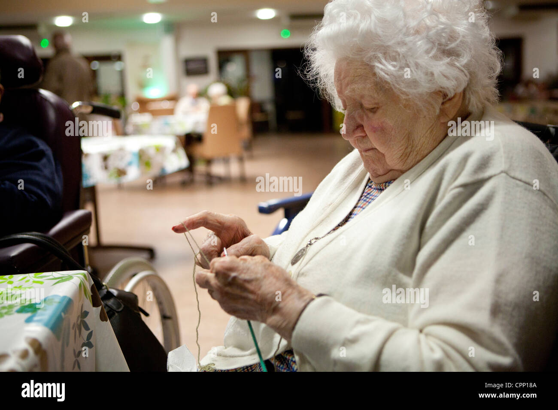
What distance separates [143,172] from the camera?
10.8 feet

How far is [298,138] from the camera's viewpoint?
12648mm

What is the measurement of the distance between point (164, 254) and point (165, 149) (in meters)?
0.83

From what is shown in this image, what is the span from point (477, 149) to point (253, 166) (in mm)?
7377

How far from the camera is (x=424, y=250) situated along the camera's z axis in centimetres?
82

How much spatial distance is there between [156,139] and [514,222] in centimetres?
321

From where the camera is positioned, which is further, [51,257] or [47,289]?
[51,257]

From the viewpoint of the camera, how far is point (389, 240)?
33.9 inches

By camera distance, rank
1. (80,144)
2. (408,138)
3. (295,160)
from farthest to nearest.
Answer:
(295,160) → (80,144) → (408,138)

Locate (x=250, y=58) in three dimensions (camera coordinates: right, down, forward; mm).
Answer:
(-799, -4056, 13219)

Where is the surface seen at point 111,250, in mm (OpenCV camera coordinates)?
(-1339, 362, 3828)

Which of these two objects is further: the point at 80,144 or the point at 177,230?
the point at 80,144

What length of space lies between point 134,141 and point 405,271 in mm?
3105

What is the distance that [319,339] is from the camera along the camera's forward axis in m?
0.78

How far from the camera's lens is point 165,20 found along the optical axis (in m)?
11.4

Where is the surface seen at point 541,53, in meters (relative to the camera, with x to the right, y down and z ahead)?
(7.41, -4.27, 13.52)

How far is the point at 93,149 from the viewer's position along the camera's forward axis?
3.32 metres

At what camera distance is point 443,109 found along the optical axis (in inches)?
37.0

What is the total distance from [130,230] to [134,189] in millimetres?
2501

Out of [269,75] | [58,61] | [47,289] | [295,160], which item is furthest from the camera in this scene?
[269,75]

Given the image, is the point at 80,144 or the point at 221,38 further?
the point at 221,38

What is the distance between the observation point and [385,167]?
3.42 feet
